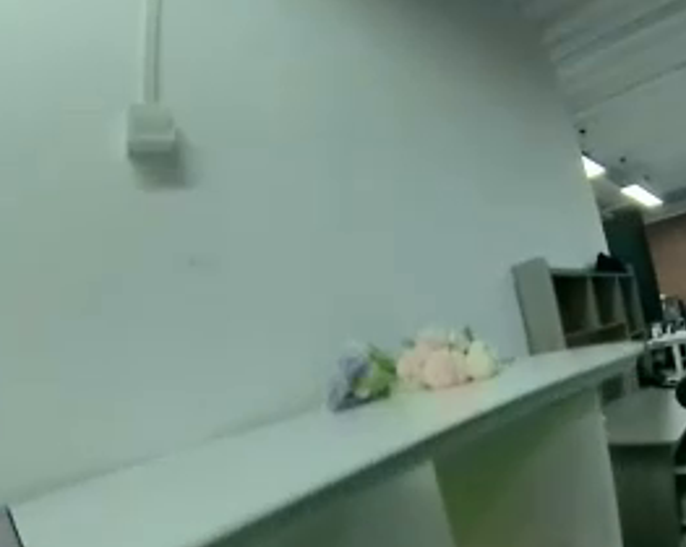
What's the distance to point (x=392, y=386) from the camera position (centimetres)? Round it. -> 58 cm
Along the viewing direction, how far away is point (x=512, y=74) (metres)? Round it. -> 1.64 m
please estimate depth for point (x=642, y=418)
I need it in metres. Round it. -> 0.97 m
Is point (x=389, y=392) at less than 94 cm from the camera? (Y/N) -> Y
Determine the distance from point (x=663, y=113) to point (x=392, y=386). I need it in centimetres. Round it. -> 400 cm
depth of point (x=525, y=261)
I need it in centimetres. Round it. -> 117 cm
